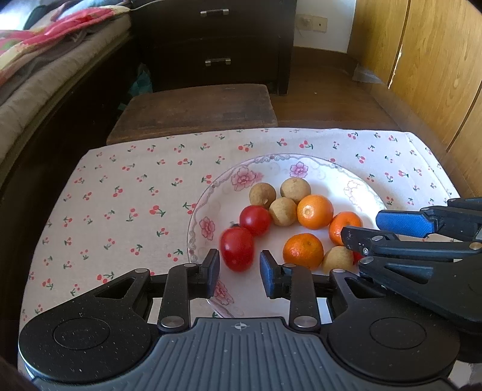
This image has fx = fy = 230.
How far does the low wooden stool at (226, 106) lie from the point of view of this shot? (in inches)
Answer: It's 13.7 in away.
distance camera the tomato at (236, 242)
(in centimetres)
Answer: I'd estimate 17.5 cm.
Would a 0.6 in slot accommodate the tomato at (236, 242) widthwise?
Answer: No.
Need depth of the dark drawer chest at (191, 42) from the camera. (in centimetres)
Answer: About 62.4 cm from the camera.
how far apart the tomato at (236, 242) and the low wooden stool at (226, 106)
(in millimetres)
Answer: approx 258 mm
